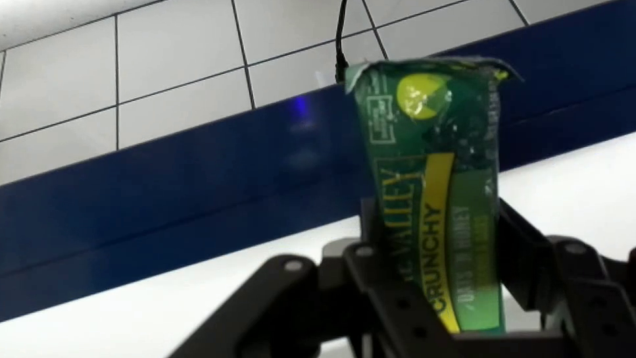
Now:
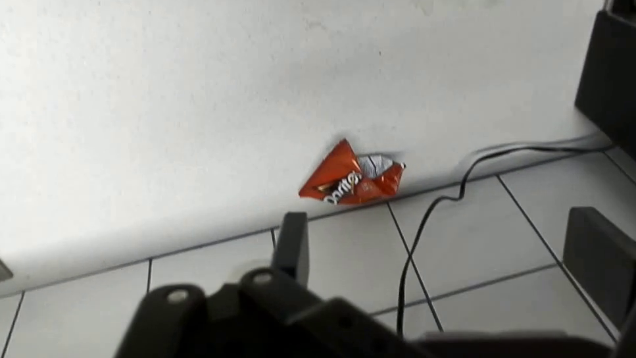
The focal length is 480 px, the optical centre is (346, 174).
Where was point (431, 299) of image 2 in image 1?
[377, 27]
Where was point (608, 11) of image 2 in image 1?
out of view
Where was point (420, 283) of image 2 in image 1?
[367, 13]
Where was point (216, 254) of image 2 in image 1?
[176, 6]
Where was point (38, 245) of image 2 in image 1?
[3, 0]
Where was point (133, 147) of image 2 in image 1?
out of view
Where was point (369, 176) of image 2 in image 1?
out of view
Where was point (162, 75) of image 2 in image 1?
out of view
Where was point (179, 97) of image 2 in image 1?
out of view
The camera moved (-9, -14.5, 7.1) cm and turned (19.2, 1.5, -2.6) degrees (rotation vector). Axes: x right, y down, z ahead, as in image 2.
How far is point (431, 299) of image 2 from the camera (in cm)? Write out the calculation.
In image 1: (377, 27)
Lens distortion: small
With the camera's turn undone = (377, 27) rotated by (-19.2, -1.5, 2.6) degrees = (366, 193)
Parallax in y = 193 - 299 = -106 px
Pixels from centre = 193 - 174 = 19 px
Depth = (focal length · move down - pixels from centre · move ahead) / parallax = (480 · (-14.5) - 19 · 7.1) / (-106) = (-6960 - 134.9) / (-106) = -7094.9 / (-106) = 66.9 cm
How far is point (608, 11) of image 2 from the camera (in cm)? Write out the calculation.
In image 1: out of view, so can't triangulate
Depth by eye ≈ 68.0 cm
